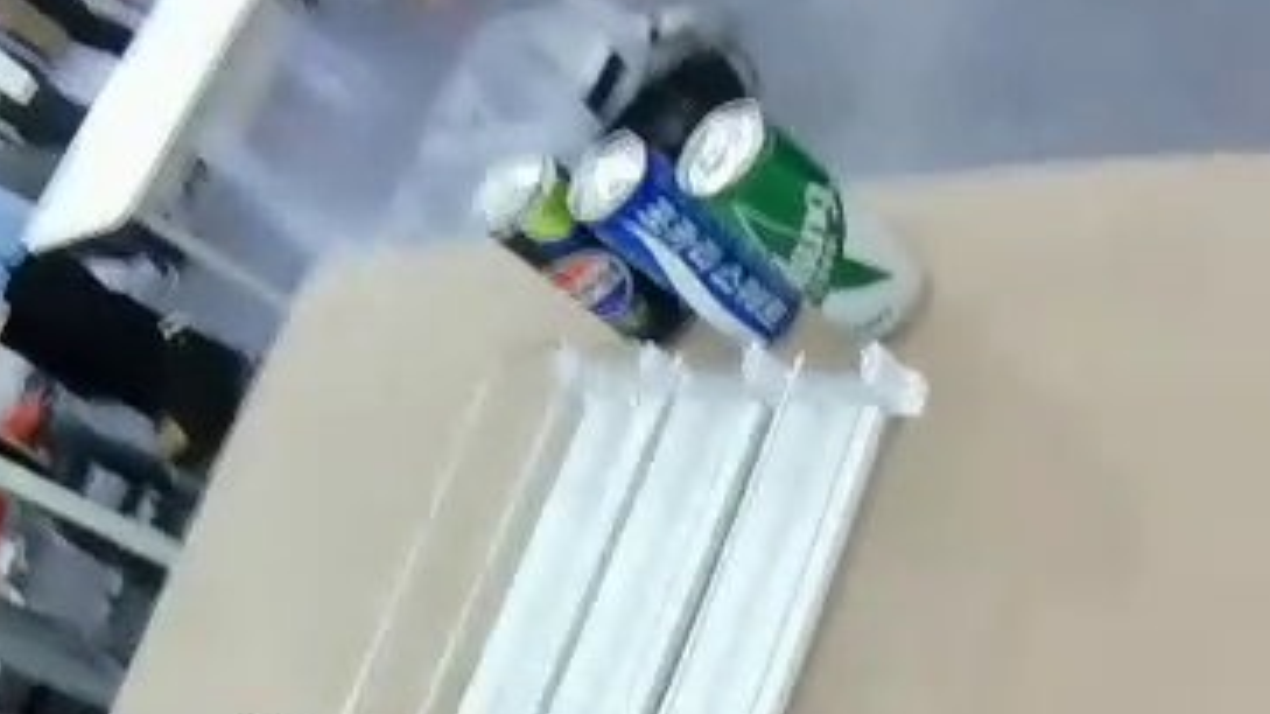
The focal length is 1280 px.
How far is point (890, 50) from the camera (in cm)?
204.5
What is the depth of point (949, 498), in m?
0.545
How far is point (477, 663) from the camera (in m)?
0.737
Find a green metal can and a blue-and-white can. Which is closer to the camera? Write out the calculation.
Green metal can: at (746, 169), depth ≈ 53.9 cm
Blue-and-white can: at (631, 194), depth ≈ 59.8 cm
Comparison: 53.9 < 59.8
Closer to the camera: green metal can
